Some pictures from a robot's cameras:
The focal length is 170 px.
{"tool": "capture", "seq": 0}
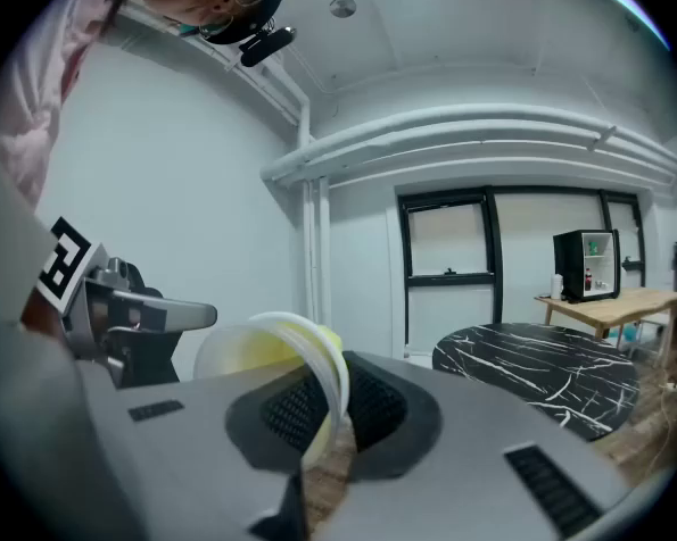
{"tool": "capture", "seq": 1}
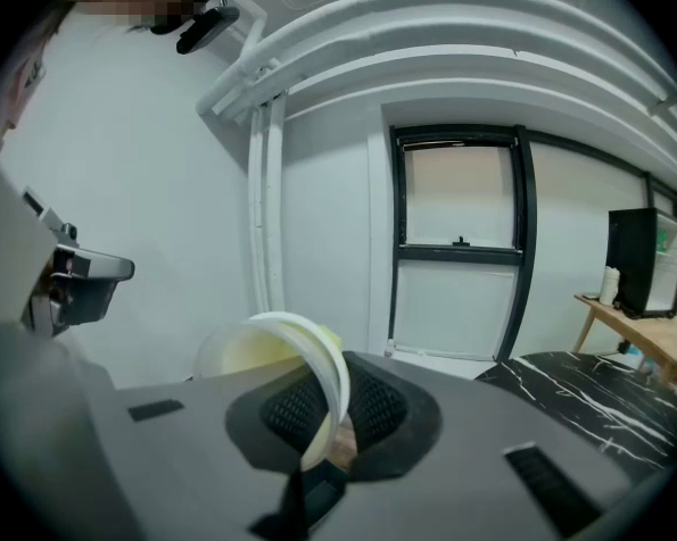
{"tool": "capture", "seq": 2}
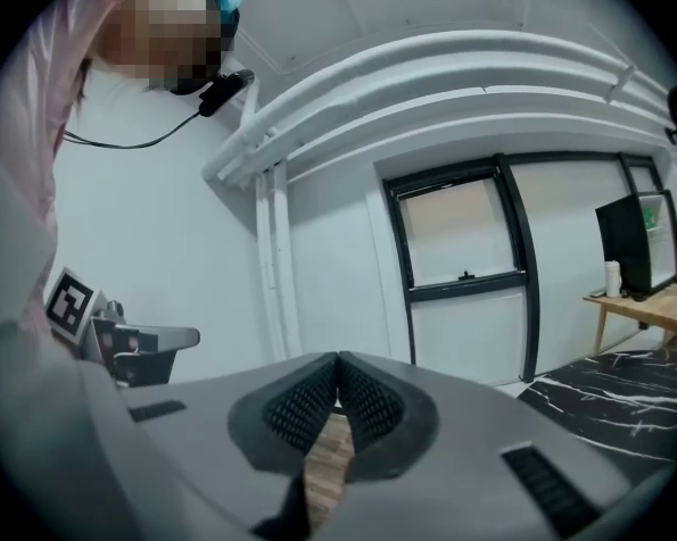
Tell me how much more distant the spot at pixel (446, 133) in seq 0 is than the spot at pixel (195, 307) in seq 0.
0.790 m

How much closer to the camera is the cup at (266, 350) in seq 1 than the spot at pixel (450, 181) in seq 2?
0.927 m

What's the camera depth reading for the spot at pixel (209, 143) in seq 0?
0.999 m

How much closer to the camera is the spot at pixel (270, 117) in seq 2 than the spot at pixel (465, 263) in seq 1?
0.299 m

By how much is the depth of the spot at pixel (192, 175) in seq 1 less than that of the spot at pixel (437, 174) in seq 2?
0.215 m

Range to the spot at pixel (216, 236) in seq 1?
1.087 m

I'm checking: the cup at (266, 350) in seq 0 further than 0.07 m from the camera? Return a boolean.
true

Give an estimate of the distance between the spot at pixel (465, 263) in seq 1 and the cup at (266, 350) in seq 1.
1.281 m

